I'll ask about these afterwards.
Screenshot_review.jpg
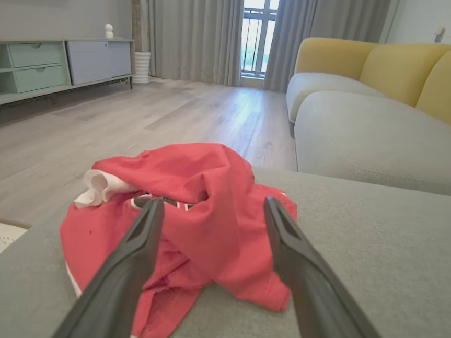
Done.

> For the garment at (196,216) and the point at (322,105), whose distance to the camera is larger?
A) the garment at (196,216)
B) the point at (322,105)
B
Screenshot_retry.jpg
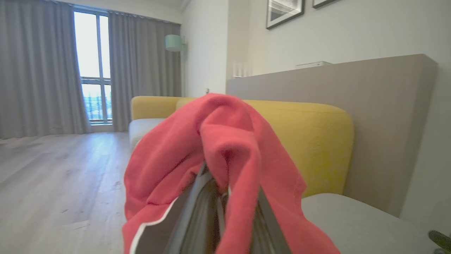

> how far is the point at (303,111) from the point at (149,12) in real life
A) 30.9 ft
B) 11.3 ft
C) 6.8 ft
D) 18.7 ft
B
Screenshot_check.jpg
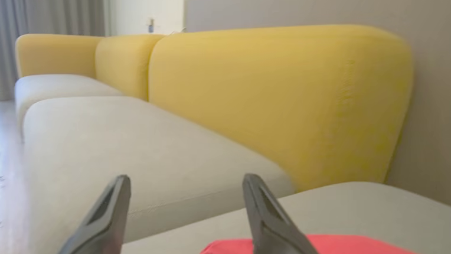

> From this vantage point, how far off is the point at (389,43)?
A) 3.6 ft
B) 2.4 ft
B
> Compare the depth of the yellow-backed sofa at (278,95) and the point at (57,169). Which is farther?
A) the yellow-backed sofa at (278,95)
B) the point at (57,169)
A
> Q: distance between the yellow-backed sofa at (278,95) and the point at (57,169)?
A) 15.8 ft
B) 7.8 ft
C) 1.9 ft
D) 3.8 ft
C
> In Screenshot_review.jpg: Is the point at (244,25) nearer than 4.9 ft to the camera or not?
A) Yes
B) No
B
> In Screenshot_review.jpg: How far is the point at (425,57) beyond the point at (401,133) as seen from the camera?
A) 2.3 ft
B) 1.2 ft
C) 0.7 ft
A
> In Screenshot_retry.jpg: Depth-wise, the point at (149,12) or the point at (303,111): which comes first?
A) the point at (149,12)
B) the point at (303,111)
B
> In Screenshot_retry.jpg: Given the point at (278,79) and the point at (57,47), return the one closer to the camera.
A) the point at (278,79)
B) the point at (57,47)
A
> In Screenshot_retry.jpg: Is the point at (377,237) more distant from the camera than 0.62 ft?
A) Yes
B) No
A
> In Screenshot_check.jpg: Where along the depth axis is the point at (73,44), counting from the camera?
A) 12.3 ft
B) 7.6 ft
B
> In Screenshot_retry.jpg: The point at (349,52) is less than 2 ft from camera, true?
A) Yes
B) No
B
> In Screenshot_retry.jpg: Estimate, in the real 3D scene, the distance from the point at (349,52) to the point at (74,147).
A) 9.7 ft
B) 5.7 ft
A
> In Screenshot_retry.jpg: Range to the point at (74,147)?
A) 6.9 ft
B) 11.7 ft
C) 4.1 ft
A
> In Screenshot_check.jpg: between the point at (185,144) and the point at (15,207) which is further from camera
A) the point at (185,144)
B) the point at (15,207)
B
